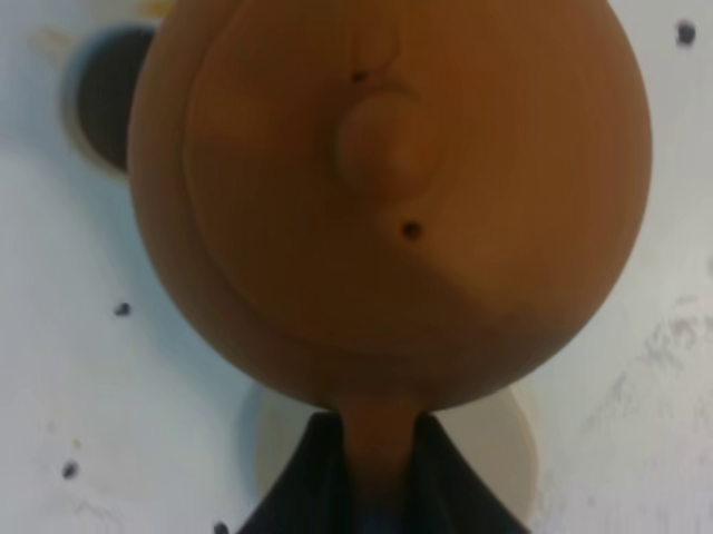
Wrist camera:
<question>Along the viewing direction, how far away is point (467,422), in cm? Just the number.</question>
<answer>25.5</answer>
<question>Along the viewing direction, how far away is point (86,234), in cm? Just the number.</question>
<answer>27.3</answer>
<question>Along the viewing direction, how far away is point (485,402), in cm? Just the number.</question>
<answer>25.3</answer>
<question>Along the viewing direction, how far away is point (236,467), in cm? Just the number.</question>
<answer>28.2</answer>
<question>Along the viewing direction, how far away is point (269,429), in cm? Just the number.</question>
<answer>27.4</answer>
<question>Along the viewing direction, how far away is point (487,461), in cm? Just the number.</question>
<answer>25.8</answer>
